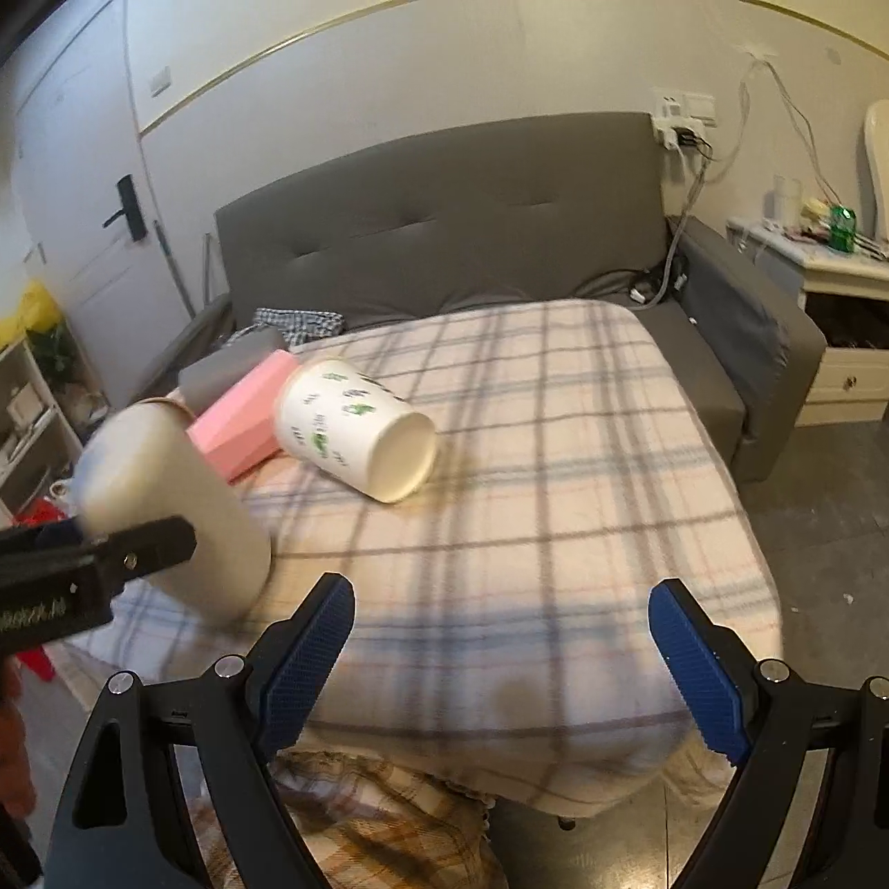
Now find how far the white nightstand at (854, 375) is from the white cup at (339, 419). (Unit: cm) about 116.0 cm
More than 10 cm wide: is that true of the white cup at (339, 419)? no
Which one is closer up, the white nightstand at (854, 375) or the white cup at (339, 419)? the white cup
